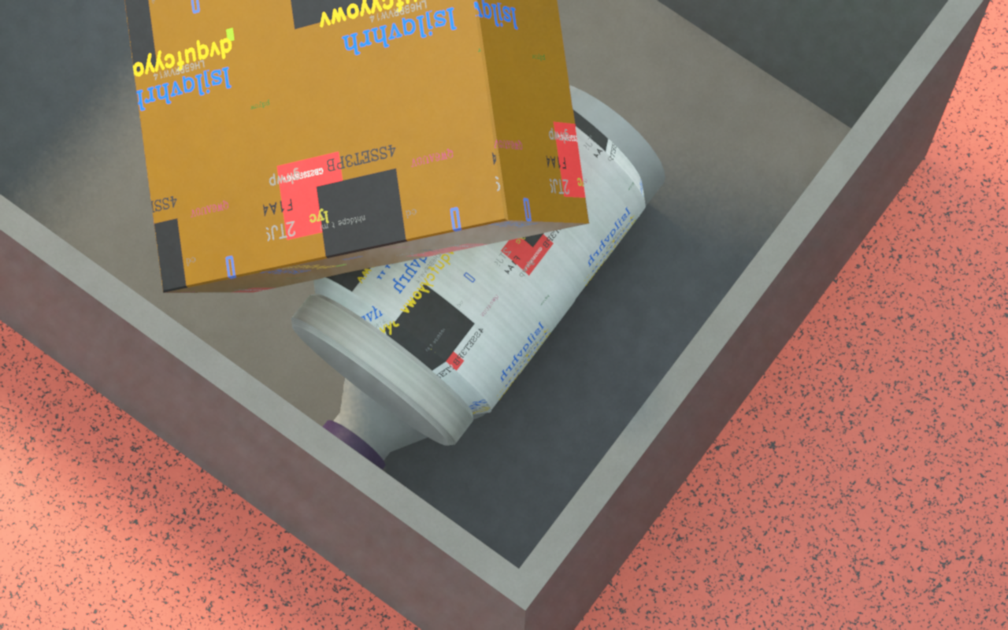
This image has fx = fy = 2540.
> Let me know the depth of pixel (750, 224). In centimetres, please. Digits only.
109.9
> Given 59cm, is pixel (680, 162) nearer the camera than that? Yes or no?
no
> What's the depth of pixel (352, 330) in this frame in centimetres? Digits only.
92.9
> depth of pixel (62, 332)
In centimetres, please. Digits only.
101.2
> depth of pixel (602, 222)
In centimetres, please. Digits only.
95.1
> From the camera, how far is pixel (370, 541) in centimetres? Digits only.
95.3
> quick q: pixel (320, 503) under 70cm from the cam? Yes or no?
no
